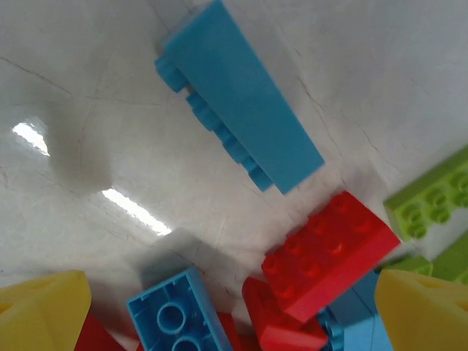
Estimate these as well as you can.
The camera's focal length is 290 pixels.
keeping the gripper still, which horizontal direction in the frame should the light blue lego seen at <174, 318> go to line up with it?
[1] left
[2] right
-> 2
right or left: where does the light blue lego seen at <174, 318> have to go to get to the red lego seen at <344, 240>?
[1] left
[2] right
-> 2
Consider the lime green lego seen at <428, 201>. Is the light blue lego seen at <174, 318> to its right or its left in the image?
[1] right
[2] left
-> 2
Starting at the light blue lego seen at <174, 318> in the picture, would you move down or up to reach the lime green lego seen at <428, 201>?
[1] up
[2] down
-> 1
